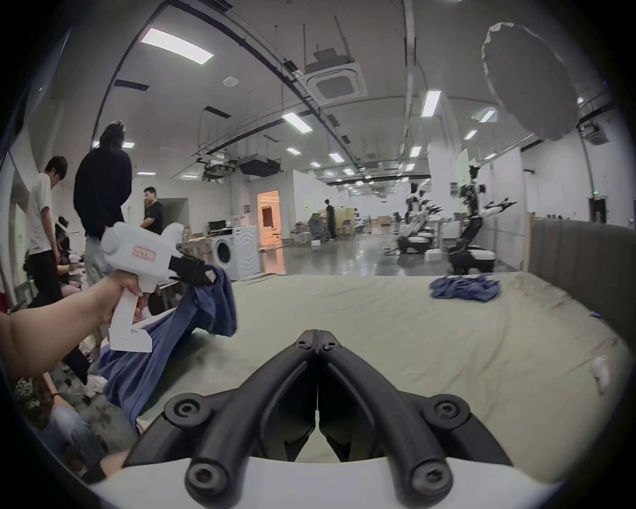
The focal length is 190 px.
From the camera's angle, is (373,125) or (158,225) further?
(373,125)

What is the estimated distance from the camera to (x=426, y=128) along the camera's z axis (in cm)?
472.4

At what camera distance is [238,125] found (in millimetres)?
5825

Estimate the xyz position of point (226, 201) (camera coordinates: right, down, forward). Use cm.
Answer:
(-406.8, -235.8, 756.4)

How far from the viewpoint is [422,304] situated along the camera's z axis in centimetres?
67.5

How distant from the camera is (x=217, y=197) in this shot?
281.75 inches

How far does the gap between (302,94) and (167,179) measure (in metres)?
5.87

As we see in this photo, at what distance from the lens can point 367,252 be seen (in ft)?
15.07

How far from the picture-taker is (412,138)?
19.759 ft

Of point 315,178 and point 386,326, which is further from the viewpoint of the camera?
point 315,178

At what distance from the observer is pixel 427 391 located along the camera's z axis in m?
0.28

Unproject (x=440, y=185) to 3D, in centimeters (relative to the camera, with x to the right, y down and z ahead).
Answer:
(394.3, -225.4, 499.5)

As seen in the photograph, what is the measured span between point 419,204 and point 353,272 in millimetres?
2192

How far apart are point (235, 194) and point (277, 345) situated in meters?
8.45

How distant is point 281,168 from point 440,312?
337.58 inches

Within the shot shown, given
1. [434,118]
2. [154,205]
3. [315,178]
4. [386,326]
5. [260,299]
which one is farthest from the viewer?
[315,178]

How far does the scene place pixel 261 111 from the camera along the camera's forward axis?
5.19 m

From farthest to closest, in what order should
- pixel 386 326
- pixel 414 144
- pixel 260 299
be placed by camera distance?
pixel 414 144 > pixel 260 299 > pixel 386 326

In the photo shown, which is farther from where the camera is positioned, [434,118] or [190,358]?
[434,118]

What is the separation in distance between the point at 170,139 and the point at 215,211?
377.0 cm

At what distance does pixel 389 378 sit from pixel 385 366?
0.146 ft

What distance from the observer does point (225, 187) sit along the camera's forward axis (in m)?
7.47

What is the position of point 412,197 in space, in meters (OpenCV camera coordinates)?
(2.052, -1.252, 3.654)
